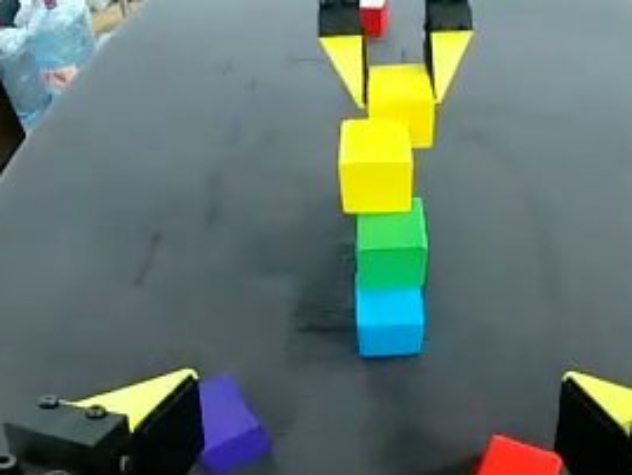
camera range to the point at (278, 208)	31.4 centimetres
real distance the point at (125, 215) to the point at (125, 48)	27.4 centimetres
range to the point at (165, 151)	36.6 centimetres
distance the point at (278, 208) to the point at (318, 149)	6.1 centimetres
